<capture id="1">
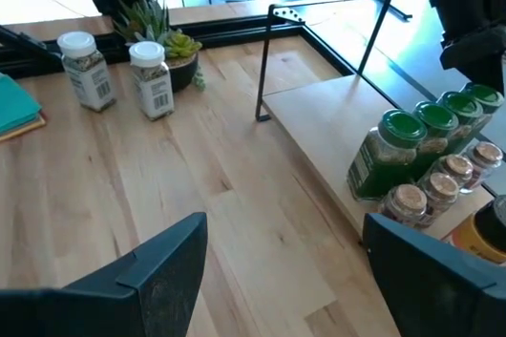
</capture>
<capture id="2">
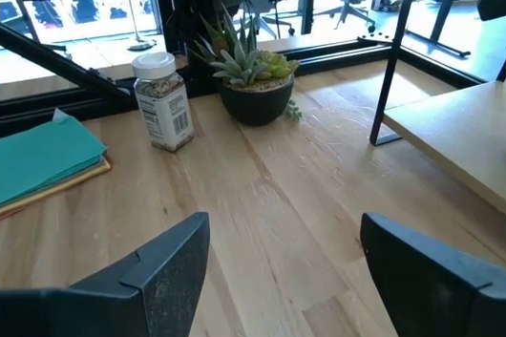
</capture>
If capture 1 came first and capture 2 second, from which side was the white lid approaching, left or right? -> Left
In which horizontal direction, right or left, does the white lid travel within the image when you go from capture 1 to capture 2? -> Right
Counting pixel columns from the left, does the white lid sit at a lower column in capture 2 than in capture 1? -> No
